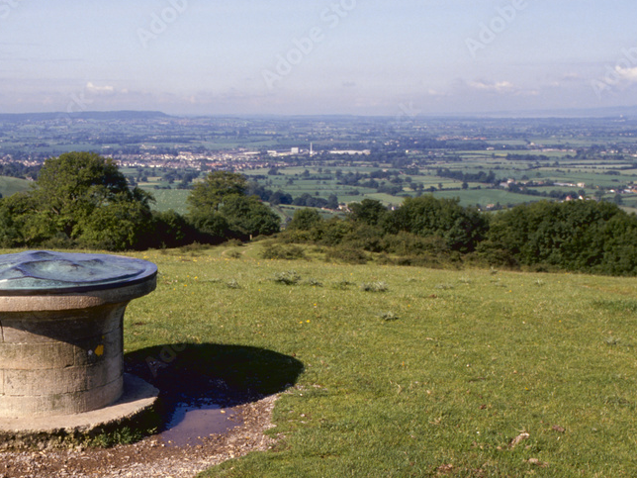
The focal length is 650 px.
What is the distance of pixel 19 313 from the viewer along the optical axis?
326 inches

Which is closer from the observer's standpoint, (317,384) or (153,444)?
(153,444)

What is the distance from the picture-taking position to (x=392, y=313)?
16496 millimetres

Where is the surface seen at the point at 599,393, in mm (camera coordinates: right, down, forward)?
(4813, 2662, 11788)

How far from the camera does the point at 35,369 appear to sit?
8.59 meters

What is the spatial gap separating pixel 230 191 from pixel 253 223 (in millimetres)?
9389

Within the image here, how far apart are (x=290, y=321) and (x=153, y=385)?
5148mm

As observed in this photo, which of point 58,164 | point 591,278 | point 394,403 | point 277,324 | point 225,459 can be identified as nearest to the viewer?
point 225,459

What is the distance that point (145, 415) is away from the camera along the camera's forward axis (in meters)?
9.37

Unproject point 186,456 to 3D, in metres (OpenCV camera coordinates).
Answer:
(-1.78, 2.92, 8.59)

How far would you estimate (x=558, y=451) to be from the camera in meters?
8.92

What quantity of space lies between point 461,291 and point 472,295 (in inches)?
37.6

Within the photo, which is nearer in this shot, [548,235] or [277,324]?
[277,324]

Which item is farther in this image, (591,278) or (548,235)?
(548,235)

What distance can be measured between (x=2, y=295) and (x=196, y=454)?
3323 mm

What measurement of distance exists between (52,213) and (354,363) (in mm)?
36403

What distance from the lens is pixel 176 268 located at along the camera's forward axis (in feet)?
77.6

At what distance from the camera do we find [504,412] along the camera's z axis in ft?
33.9

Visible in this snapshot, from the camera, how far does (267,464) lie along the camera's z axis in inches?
317

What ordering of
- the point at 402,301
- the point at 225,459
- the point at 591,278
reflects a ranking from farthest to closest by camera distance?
the point at 591,278, the point at 402,301, the point at 225,459

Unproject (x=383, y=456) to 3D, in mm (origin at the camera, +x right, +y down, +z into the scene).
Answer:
(796, 2736, 8310)

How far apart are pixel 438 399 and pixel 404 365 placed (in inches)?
74.5

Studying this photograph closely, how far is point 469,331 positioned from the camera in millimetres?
15656
